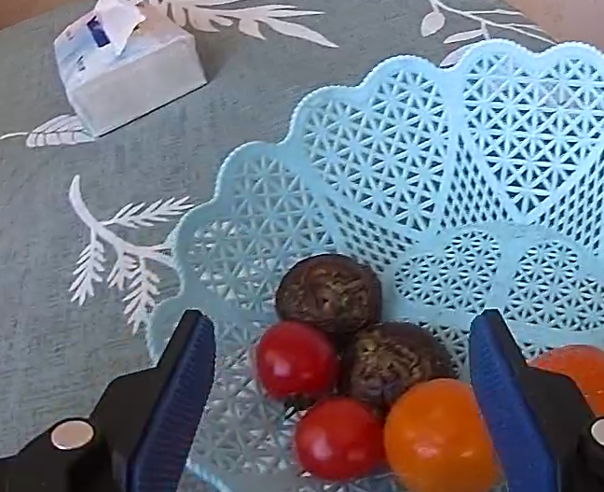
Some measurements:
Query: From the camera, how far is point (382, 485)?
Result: Around 0.166 m.
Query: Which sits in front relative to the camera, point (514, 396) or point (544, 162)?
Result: Point (514, 396).
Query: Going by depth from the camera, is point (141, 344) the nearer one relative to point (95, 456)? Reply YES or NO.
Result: NO.
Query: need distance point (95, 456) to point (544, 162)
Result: Around 0.212 m.
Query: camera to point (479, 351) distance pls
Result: Around 0.111 m.
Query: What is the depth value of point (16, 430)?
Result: Around 0.223 m.
